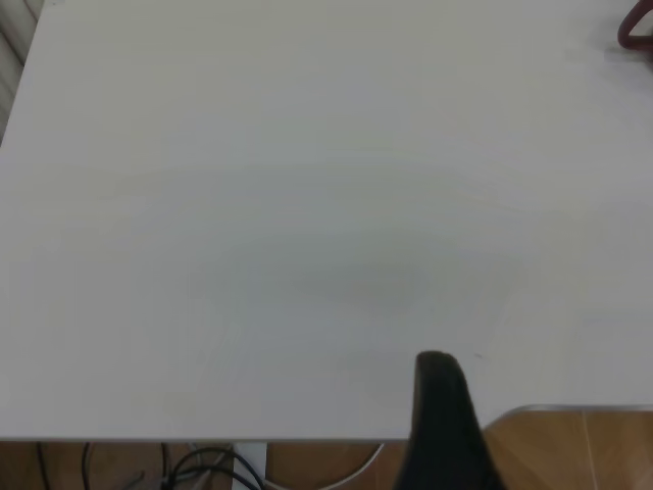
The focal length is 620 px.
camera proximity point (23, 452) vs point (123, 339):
point (123, 339)
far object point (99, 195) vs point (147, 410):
point (99, 195)
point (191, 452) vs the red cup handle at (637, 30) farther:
point (191, 452)
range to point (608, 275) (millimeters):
489
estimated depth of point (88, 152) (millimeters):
569
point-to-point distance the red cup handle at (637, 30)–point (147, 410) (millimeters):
524
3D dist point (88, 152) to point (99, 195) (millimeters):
49
